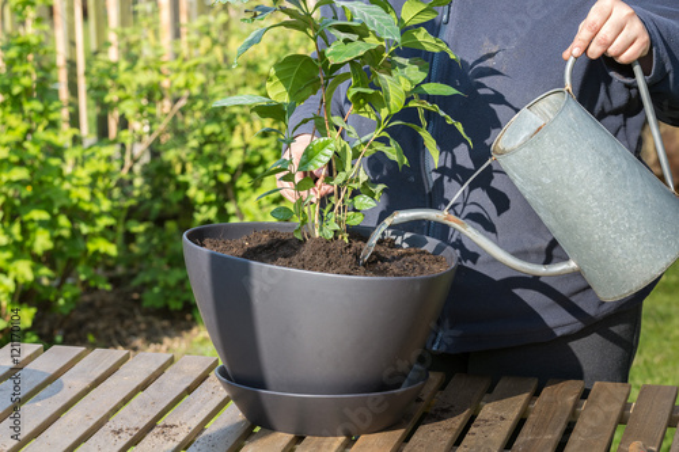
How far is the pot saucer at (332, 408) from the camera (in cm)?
190.7
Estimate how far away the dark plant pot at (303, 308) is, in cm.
185.7
